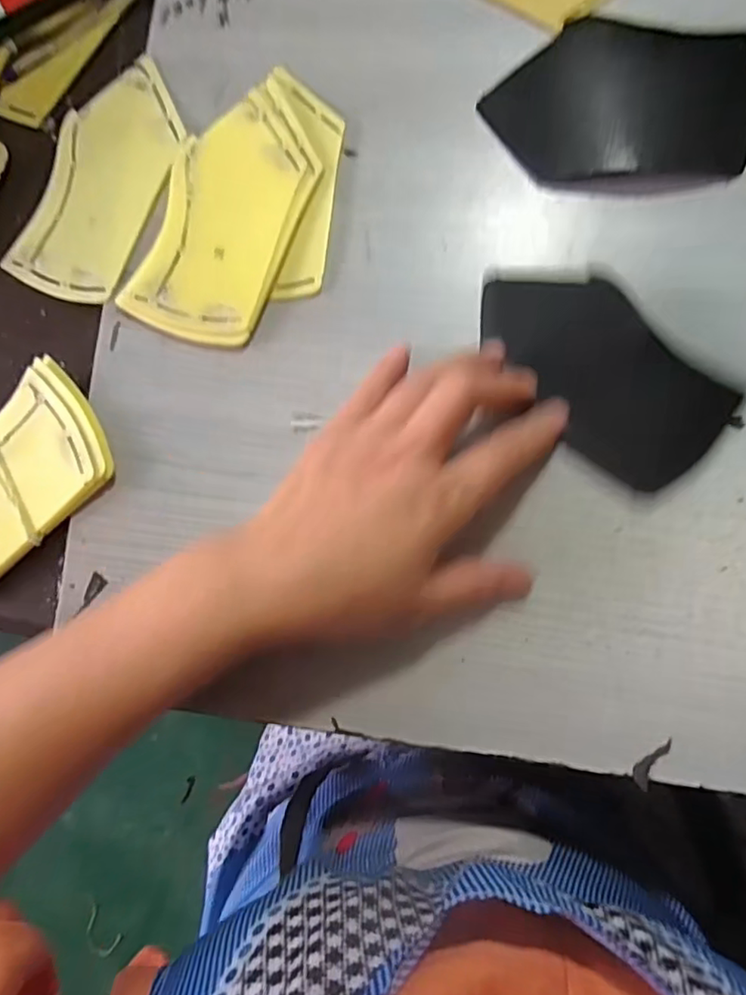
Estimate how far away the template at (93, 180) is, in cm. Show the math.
Edge pixels: (151, 59), (47, 295)
Physical span ≈ 14.8 cm
Span in the image = sqrt((151 - 47)^2 + (295 - 59)^2) = 258 px
Focal length ≈ 590 px
Depth = focal length * physical span / span in the image = 590 * 14.8 / 258 = 33.8 cm
